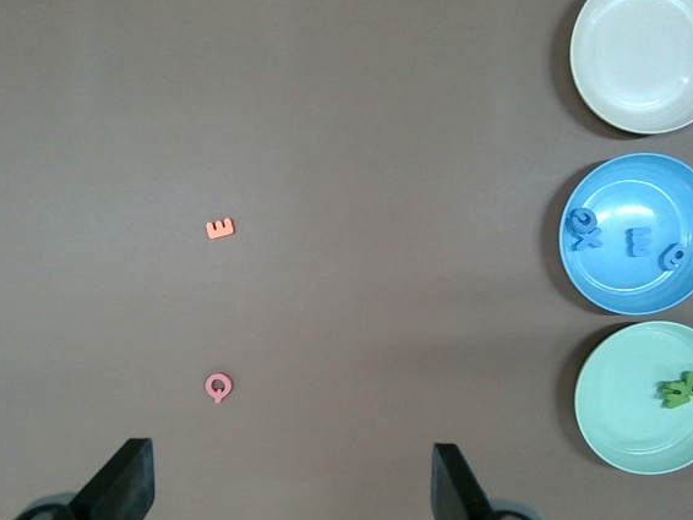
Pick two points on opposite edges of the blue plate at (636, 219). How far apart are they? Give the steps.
Real size ≈ 19.6 cm
Edges: (635, 154), (635, 313)
Size in pixels = 313 − 154 = 159 px
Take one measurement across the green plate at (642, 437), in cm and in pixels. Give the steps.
Real size ≈ 19.6 cm
Edges: (643, 323), (643, 474)
Size in pixels = 474 − 323 = 151 px
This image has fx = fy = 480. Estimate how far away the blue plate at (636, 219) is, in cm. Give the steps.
Distance = focal length × real size ÷ size in pixels = 480 × 19.6 ÷ 159 = 59.2 cm
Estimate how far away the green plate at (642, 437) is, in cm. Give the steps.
Distance = focal length × real size ÷ size in pixels = 480 × 19.6 ÷ 151 = 62.3 cm
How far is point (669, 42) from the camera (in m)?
0.577
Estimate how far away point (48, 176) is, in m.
0.601
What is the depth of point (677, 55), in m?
0.579
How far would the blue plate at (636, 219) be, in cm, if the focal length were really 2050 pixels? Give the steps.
Distance = focal length × real size ÷ size in pixels = 2050 × 19.6 ÷ 159 = 252.7 cm
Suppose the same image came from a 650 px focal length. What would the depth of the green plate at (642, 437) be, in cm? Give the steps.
Distance = focal length × real size ÷ size in pixels = 650 × 19.6 ÷ 151 = 84.4 cm
